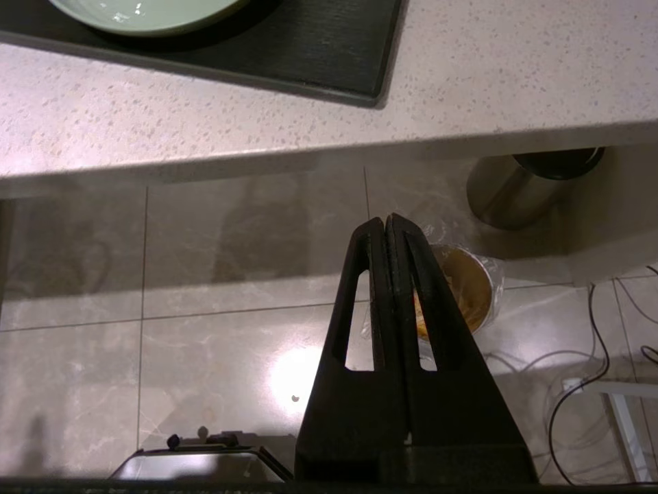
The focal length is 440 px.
Prompt: Estimate the true distance between the surface at <511, 240> and the surface at <205, 132>. [centimetres] Use a full sentence.
Response: As the crow flies, the surface at <511, 240> to the surface at <205, 132> is 102.0 centimetres.

Prompt: Depth of the surface at <286, 404> from the viewer? [centimetres] Use a full sentence.
Response: The surface at <286, 404> has a depth from the camera of 109.7 centimetres.

Prompt: What distance separates the surface at <499, 158> from the surface at <286, 404>? [centimetres] Use a full sentence.
Response: The straight-line distance between the surface at <499, 158> and the surface at <286, 404> is 77.4 centimetres.

